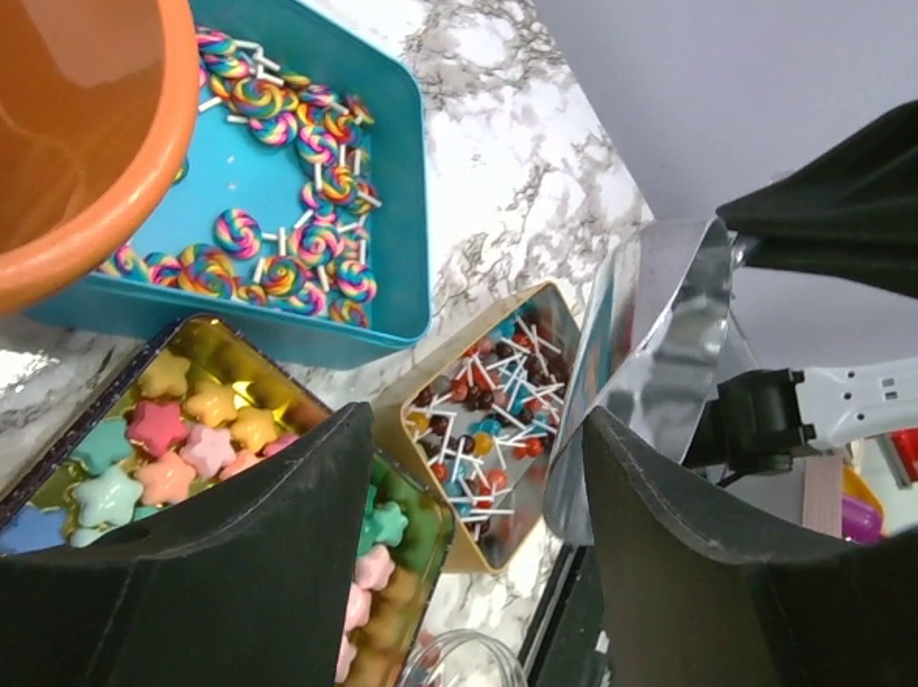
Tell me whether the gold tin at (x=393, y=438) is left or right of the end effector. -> Left, that's it.
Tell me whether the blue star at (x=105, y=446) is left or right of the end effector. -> Left, that's it.
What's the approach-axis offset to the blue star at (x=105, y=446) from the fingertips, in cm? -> Around 4.1 cm forward.
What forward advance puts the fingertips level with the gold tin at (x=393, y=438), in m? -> About 0.087 m along the axis.
